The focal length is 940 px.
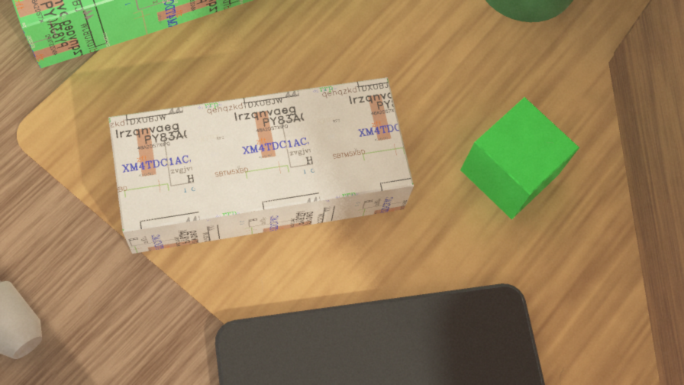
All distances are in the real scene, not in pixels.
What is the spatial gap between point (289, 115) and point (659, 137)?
16.8 centimetres

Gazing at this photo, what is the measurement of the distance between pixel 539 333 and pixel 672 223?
77mm

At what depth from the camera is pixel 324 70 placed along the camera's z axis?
473 millimetres

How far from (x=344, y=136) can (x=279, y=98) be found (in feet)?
0.11

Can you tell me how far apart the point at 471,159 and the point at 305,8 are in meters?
0.12

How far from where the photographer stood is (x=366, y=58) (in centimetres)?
47.7

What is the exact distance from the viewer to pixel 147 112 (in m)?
0.42

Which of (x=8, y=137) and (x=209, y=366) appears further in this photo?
(x=8, y=137)

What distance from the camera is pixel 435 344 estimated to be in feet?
1.38

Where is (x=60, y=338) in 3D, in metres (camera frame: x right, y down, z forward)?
(-0.124, 0.065, 0.417)

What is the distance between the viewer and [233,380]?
40.7 cm

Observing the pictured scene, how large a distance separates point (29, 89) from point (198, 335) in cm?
14.8

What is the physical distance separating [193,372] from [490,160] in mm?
163

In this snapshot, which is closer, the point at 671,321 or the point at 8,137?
the point at 671,321

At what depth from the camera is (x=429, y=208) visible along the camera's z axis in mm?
451

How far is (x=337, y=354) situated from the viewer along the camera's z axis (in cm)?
41.4

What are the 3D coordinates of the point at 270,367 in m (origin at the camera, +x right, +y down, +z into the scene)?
(-0.031, 0.076, 0.410)

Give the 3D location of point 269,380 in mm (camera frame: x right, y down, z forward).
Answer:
(-32, 81, 408)

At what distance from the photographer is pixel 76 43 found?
454 mm

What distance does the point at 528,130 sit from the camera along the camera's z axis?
0.43 m

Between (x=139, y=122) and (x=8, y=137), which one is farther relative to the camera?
(x=8, y=137)
